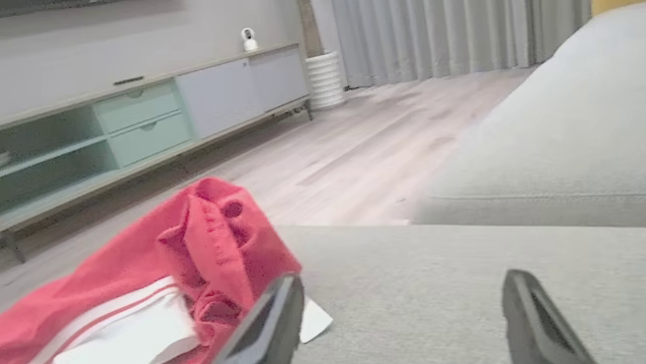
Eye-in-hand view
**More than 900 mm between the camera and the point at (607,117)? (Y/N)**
N

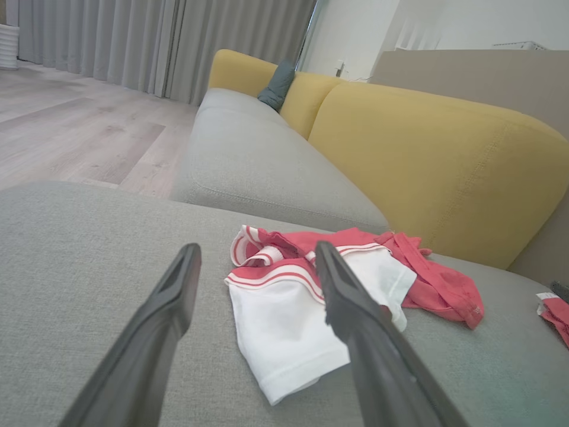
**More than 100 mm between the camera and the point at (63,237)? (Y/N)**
Y

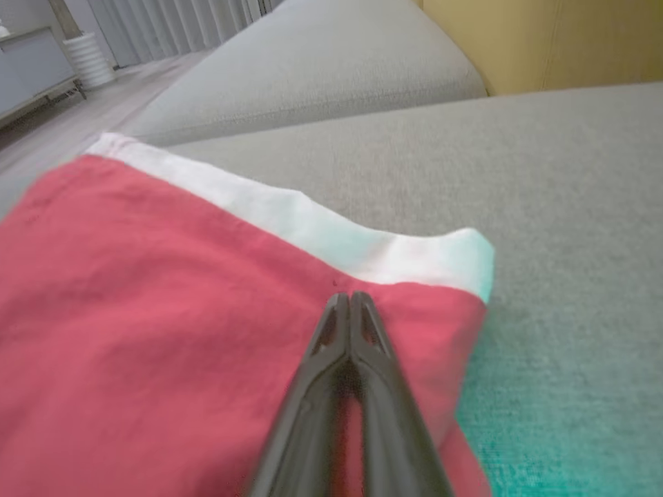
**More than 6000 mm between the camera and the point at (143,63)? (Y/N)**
N

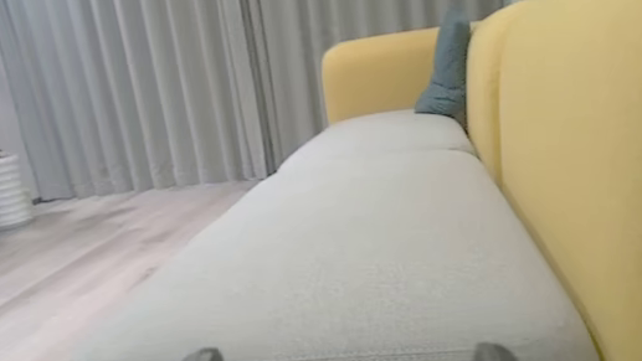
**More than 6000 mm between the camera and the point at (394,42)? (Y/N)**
N

